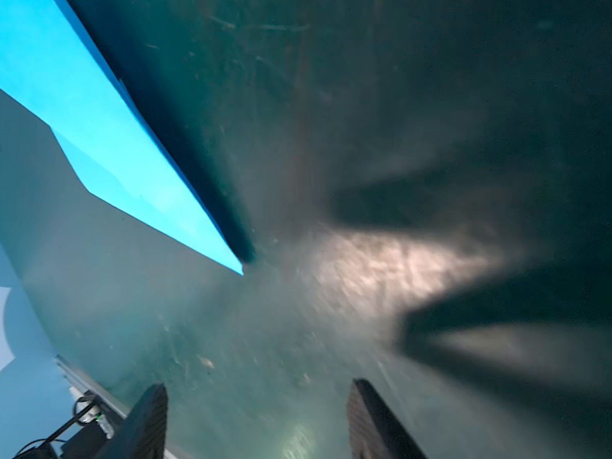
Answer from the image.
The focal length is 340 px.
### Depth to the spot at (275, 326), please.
5.5 inches, roughly.

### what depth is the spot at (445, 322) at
Estimated at 3.8 inches.

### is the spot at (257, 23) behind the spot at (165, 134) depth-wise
No.

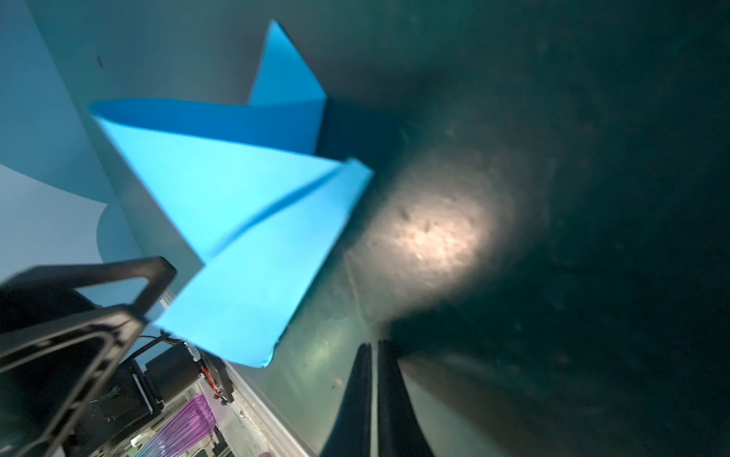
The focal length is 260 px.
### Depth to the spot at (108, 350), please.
4.8 inches, roughly.

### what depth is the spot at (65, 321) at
Estimated at 4.3 inches.

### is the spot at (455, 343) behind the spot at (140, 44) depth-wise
No.

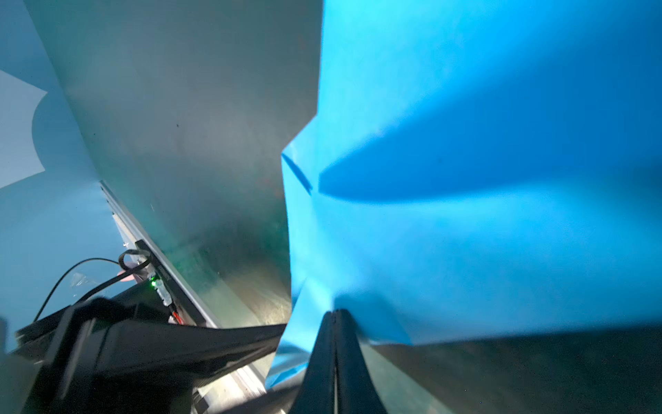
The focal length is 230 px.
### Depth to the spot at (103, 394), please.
3.7 inches, roughly.

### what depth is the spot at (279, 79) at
Estimated at 3.0 inches.

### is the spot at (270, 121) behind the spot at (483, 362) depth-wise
Yes.

